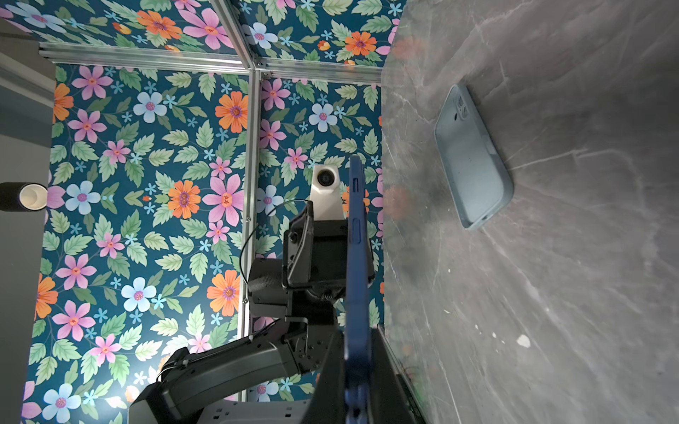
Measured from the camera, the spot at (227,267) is 703 mm away.
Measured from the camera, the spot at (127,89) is 697 mm away.
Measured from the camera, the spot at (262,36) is 624 mm away.
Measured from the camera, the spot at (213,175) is 713 mm away.
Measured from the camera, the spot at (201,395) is 315 mm away.
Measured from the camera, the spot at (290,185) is 741 mm away.
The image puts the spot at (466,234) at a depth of 270 mm.
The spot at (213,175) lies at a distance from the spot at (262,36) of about 390 mm.
